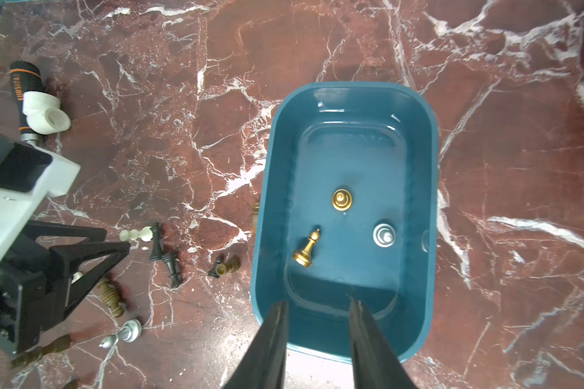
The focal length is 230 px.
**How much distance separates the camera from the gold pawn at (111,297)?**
0.302 metres.

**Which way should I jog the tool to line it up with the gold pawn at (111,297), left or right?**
Left.

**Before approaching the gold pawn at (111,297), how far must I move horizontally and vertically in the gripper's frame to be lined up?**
0.276 metres left / 0.173 metres down.

